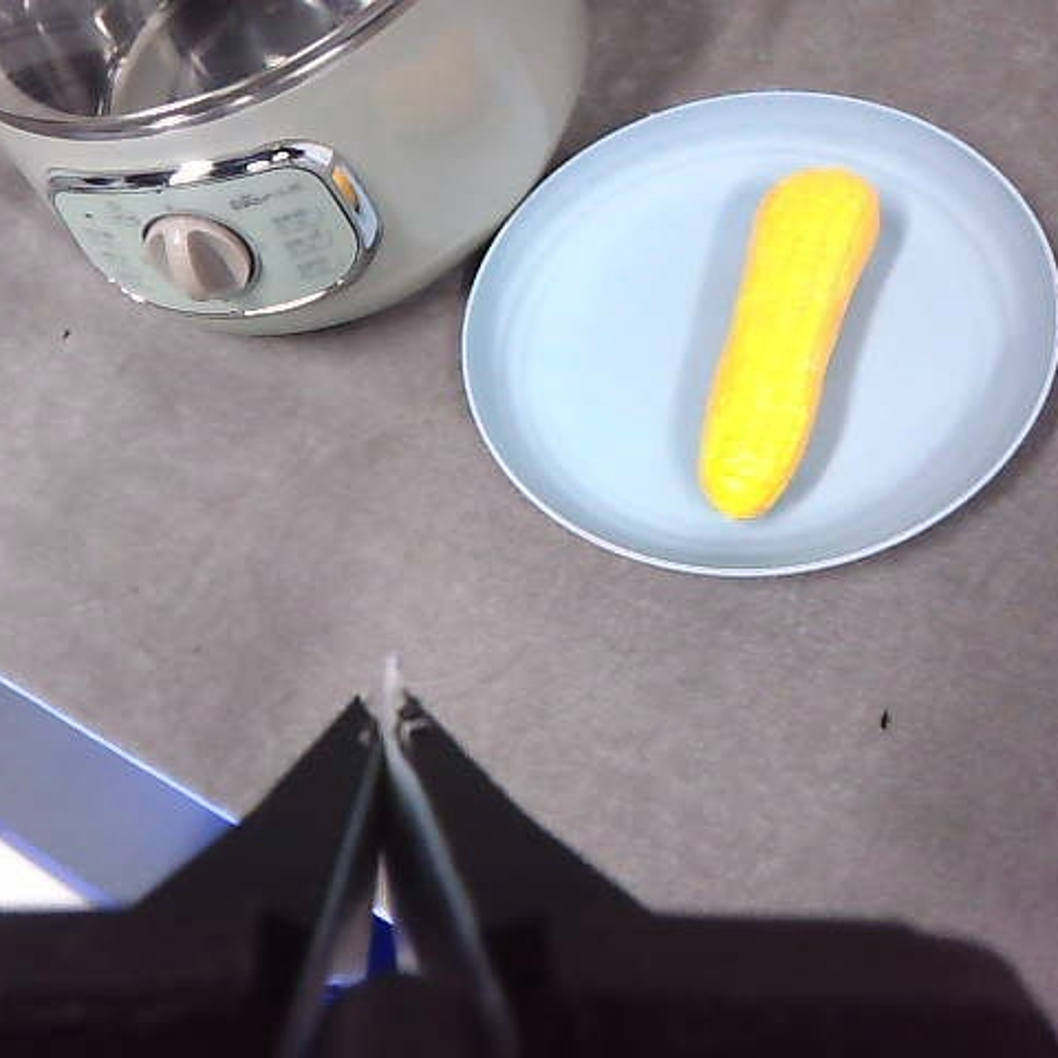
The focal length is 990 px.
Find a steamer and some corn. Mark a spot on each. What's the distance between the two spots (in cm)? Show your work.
Steamer: pixel (391, 157), depth ~ 34.8 cm
Corn: pixel (792, 336), depth ~ 33.1 cm
Gap across the image ~ 14.9 cm
Depth gap = 34.8 - 33.1 = 1.7 cm
Distance = sqrt(gap across the image**2 + depth gap**2) = sqrt(14.9**2 + 1.7**2) = 15.0 cm
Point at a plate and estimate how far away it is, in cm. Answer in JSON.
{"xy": [591, 331], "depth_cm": 39.6}
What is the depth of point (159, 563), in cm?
41.9
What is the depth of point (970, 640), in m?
0.32
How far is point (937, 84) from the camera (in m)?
0.40
